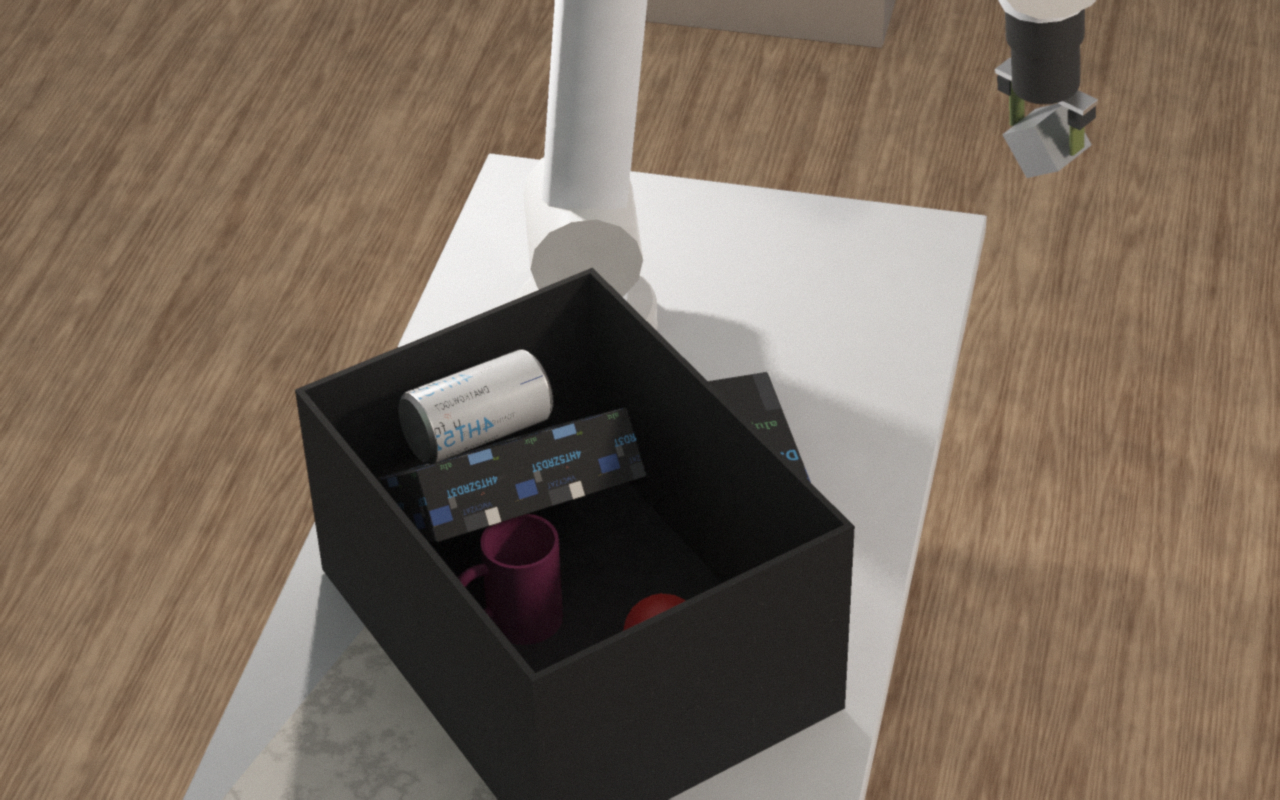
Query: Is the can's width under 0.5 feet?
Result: Yes.
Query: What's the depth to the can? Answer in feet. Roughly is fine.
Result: 7 feet.
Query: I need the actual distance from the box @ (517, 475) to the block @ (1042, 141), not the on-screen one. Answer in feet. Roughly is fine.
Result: 2 feet.
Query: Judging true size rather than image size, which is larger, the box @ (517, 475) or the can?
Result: The box.
